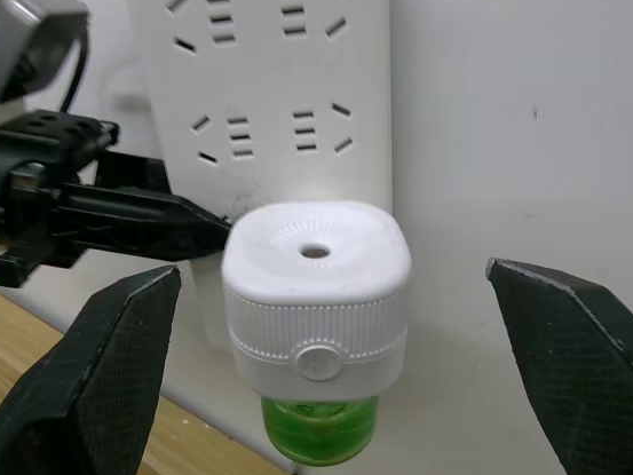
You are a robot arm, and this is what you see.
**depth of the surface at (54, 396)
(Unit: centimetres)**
5.7 cm.

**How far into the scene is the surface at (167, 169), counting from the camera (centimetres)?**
16.5 cm.

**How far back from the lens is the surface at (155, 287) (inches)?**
3.4 in.

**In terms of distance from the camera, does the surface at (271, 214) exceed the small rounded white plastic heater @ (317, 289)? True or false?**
True.

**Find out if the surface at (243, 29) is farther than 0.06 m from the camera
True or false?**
True.

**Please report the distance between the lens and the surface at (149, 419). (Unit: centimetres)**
8.1 cm.

